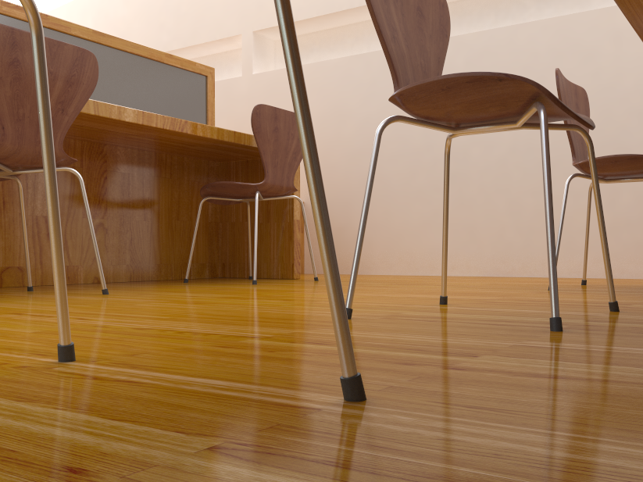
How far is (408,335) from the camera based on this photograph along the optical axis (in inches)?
37.6

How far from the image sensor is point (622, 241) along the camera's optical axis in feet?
9.99

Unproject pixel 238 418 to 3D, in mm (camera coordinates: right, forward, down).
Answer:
(-57, 476, 123)

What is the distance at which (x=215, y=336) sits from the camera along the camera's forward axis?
957 millimetres

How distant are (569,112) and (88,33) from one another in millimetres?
2233

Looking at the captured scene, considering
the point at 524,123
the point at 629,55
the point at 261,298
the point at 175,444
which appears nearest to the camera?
the point at 175,444

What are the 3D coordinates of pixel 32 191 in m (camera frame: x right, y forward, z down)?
(-1.05, 2.54, -0.18)

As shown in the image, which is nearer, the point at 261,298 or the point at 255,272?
the point at 261,298

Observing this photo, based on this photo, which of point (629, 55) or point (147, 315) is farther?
point (629, 55)

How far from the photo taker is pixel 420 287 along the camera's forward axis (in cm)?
235

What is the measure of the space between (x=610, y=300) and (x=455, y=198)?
7.16 ft

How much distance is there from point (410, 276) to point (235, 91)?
1.73 m

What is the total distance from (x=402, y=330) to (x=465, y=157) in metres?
2.57

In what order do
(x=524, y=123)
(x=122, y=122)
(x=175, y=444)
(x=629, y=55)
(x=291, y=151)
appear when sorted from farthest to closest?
(x=629, y=55), (x=291, y=151), (x=122, y=122), (x=524, y=123), (x=175, y=444)

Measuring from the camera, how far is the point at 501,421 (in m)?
0.46

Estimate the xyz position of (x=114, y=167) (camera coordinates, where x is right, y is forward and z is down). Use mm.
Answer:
(-845, 2844, -299)

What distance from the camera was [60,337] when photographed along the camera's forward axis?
729 millimetres

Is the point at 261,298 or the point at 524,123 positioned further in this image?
the point at 261,298

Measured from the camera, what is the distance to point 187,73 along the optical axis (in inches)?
128

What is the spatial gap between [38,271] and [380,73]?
6.78 ft

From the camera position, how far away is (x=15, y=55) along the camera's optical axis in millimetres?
1765

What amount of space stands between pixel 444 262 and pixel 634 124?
1.94m

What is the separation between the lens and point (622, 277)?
3041 millimetres
